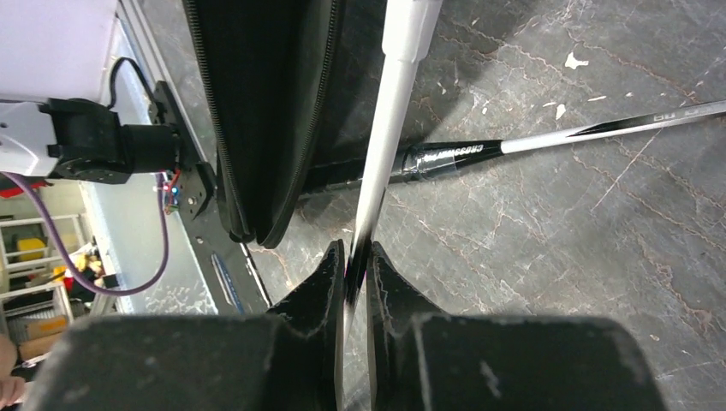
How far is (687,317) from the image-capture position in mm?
172

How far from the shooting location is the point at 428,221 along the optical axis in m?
0.261

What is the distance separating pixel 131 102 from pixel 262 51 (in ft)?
1.746

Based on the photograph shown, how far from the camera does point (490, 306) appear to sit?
0.777 feet

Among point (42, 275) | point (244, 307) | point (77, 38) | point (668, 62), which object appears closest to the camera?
point (668, 62)

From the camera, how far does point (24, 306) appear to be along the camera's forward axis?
10.393 ft

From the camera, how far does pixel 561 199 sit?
202 millimetres

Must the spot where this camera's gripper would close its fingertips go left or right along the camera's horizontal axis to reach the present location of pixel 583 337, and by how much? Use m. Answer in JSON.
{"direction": "right", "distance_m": 0.022}

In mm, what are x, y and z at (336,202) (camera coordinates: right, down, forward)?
(-21, -4, 320)

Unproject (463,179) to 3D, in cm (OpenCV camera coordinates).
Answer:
(6.6, -1.8, 23.9)

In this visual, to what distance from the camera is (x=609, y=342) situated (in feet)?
0.109

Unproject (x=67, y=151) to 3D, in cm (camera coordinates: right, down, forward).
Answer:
(-30.2, -5.7, 37.7)

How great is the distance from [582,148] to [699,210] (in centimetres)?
5.6

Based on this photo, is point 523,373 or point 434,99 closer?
point 523,373

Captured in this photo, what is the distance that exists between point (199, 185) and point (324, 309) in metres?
0.437

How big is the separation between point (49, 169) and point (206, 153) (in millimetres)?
158

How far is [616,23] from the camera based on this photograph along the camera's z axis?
0.578 feet

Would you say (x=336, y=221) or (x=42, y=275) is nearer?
(x=336, y=221)

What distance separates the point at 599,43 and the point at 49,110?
0.479 meters

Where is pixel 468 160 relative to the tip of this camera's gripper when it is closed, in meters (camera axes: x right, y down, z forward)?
(0.063, -0.043, 0.060)

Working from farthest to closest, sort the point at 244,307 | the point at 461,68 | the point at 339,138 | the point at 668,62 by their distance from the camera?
the point at 244,307, the point at 339,138, the point at 461,68, the point at 668,62

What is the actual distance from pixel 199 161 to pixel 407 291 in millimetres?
450

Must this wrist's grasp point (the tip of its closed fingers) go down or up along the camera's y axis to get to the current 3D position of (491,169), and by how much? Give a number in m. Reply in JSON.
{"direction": "up", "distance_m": 0.039}

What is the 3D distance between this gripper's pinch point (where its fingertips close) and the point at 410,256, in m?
0.132

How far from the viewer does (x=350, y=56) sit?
0.951ft

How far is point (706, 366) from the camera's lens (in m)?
0.170
